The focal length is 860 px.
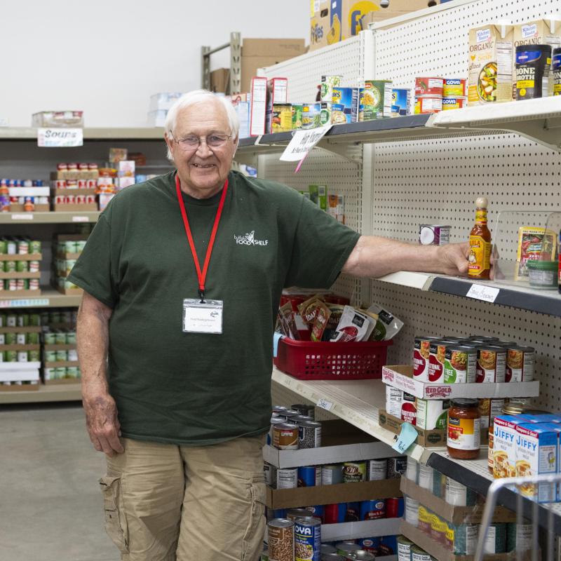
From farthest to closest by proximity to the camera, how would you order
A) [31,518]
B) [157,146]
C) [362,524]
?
[157,146] → [31,518] → [362,524]

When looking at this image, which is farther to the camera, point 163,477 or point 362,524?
point 362,524

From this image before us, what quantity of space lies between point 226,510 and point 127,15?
5.60m

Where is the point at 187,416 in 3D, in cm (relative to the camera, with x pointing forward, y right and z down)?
(263, -28, 42)

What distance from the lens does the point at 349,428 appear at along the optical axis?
360cm

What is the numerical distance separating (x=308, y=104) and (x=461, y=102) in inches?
39.9

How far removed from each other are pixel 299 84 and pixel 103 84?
3.04 metres

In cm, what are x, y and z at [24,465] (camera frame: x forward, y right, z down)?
(514, -153, 111)

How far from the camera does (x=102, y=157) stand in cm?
734

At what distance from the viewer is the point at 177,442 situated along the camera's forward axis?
263 cm

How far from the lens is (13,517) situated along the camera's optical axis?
4.34 meters

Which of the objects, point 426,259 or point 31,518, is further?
point 31,518

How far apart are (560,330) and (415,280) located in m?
0.47

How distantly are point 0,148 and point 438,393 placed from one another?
5.54m

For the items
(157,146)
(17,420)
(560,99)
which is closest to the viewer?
(560,99)

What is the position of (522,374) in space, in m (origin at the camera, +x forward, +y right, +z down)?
(2.54, 0.71, 0.28)

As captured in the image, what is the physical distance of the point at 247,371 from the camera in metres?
2.68

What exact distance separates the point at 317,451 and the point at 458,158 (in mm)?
1209

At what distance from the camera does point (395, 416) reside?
271cm

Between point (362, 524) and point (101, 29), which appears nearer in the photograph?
point (362, 524)

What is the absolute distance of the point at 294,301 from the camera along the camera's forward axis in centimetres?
385

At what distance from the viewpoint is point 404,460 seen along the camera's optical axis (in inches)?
132

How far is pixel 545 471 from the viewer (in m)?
2.08
